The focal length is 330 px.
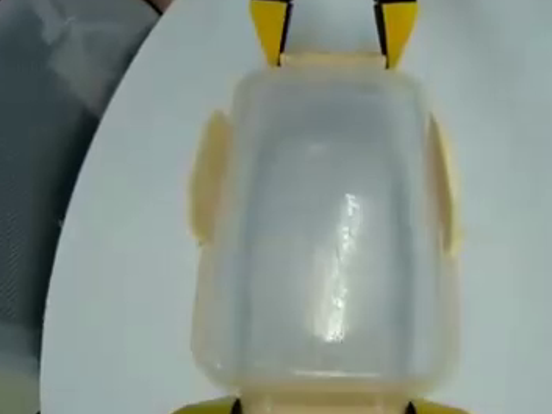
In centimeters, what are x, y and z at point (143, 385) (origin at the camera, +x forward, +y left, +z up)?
(18.6, 9.3, -11.4)

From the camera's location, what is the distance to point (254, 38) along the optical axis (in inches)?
12.58

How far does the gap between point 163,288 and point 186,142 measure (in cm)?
11.9

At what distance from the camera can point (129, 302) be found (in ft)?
0.698

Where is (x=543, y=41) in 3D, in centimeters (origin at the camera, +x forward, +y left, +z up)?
(30.8, -35.4, 25.6)

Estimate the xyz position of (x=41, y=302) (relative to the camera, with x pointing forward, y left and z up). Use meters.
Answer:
(0.253, 0.232, -0.080)

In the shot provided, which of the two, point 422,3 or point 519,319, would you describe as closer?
point 519,319

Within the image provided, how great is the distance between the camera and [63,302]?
0.721 ft

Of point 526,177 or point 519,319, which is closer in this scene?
point 519,319

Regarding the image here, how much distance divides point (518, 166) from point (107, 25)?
456mm

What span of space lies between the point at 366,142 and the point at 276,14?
0.323 feet

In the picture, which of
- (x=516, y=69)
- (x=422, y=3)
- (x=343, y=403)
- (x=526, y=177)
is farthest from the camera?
(x=422, y=3)

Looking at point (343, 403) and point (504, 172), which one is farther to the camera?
point (504, 172)

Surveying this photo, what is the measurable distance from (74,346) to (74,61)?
0.963ft

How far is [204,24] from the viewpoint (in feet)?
1.140

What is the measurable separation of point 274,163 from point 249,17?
238mm

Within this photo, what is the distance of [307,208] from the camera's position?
7.56 inches

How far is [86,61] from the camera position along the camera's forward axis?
31.1 centimetres

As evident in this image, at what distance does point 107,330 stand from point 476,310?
0.845 ft

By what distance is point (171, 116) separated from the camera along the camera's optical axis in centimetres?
28.2

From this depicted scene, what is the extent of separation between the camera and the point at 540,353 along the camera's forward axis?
159mm

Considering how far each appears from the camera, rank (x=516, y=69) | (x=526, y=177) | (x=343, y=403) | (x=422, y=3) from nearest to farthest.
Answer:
(x=343, y=403)
(x=526, y=177)
(x=516, y=69)
(x=422, y=3)

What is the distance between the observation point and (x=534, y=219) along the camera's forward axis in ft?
0.664
